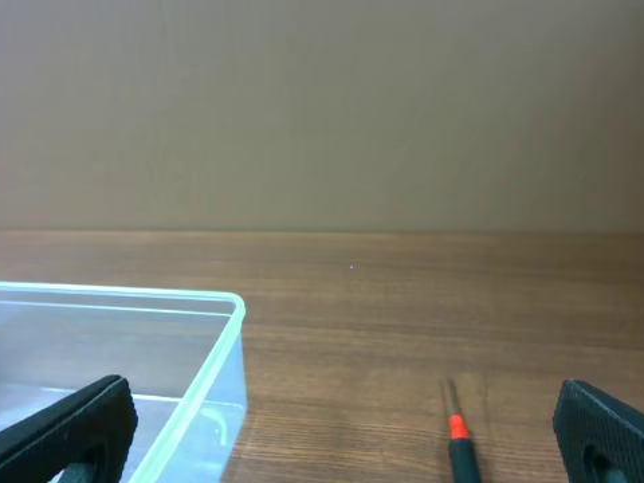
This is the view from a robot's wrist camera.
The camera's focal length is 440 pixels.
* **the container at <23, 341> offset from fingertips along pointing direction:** 222 mm
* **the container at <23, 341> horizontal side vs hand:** left
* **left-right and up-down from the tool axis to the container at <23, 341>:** left: 275 mm; down: 158 mm
